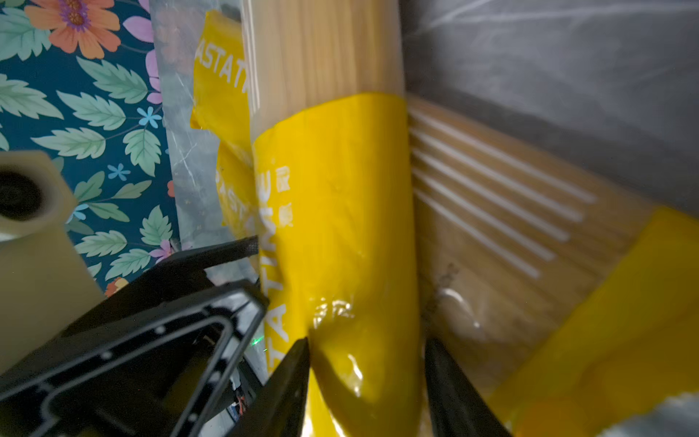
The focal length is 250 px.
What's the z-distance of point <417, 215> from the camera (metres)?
roughly 0.089 meters
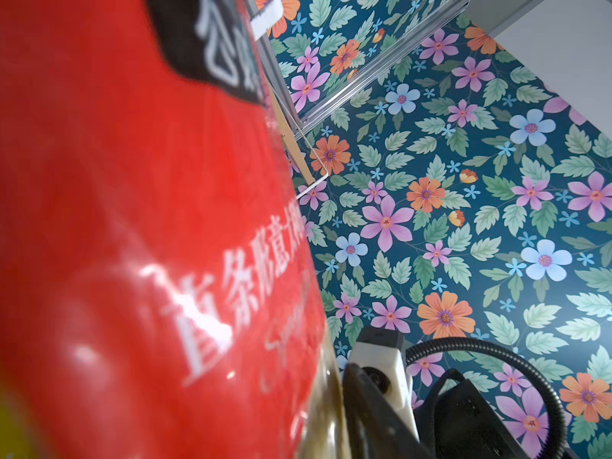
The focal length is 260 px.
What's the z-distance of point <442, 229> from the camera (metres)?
roughly 0.697 meters
